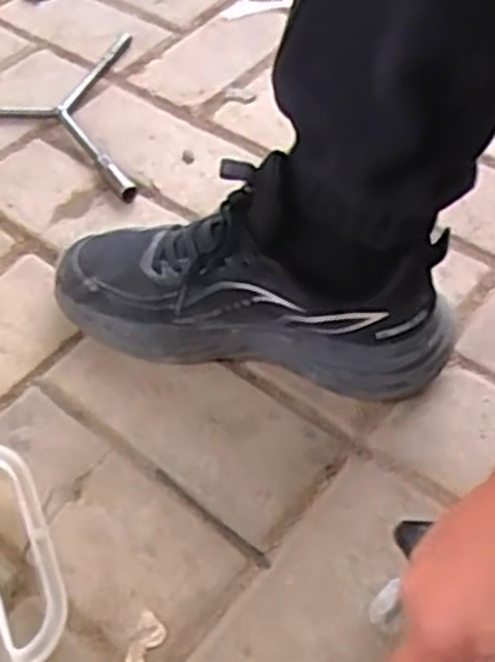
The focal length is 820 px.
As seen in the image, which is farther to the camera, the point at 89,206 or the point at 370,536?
the point at 89,206

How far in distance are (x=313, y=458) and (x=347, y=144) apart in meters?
0.199

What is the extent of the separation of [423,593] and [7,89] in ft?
1.924

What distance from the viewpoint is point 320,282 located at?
0.494 meters

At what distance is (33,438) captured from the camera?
1.728ft

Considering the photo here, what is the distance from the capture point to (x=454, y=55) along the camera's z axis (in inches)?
16.55

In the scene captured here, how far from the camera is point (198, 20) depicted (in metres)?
0.834

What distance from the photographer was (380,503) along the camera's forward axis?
51.2cm

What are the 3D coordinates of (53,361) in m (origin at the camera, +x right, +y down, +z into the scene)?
(-0.139, 0.021, 0.571)

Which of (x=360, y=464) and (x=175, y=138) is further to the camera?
(x=175, y=138)

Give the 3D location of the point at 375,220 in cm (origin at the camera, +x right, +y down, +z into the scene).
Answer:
(6.8, -6.1, 45.7)

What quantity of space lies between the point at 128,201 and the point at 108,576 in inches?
12.42

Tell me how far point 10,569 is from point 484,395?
32.4 centimetres

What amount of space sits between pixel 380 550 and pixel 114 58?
20.81 inches

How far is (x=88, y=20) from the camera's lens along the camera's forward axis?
821 millimetres

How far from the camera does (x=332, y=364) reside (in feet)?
1.795

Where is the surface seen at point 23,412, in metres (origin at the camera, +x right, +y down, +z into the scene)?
(-0.152, 0.055, 0.540)

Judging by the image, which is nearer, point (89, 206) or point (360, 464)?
point (360, 464)

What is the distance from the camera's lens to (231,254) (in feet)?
1.665

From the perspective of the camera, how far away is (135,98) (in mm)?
754

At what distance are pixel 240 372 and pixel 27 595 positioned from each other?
20.2 centimetres
